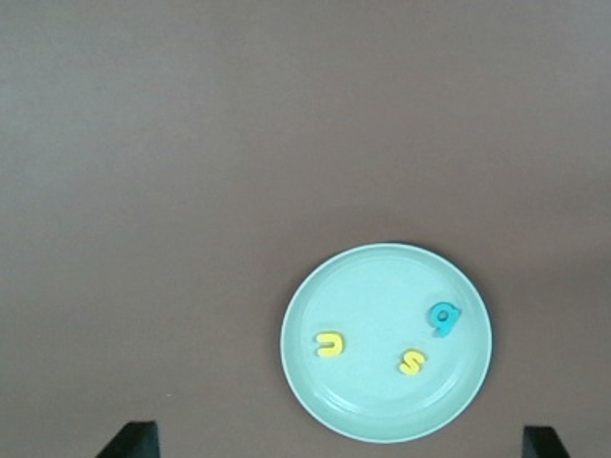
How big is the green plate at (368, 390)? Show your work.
Physical size ≈ 19.9 cm
Edge pixels: (280, 343), (492, 343)
Size in the image = 492 − 280 = 212 px
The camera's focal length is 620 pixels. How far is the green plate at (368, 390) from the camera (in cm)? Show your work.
Depth = focal length × physical size / size in the image = 620 × 19.9 / 212 = 58.2 cm
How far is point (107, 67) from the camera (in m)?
0.549
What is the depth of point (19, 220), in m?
0.570
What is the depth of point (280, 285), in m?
0.588
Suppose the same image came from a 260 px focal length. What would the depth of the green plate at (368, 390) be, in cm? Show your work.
Depth = focal length × physical size / size in the image = 260 × 19.9 / 212 = 24.4 cm
